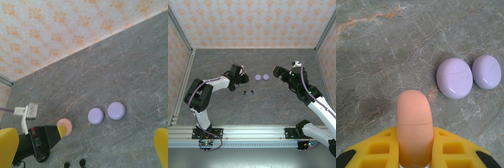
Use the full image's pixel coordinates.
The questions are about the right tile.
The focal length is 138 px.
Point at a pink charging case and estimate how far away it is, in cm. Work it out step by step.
Position in the image: (414, 112)
Opposite edges: (397, 130), (432, 127)
Apparent span = sqrt((432 - 397)**2 + (130 - 127)**2) = 35 px
Physical span ~ 1.9 cm
Depth = focal length * physical span / apparent span = 138 * 1.9 / 35 = 7.5 cm
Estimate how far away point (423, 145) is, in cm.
6.9
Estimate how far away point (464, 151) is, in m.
0.062
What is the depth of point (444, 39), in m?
0.180
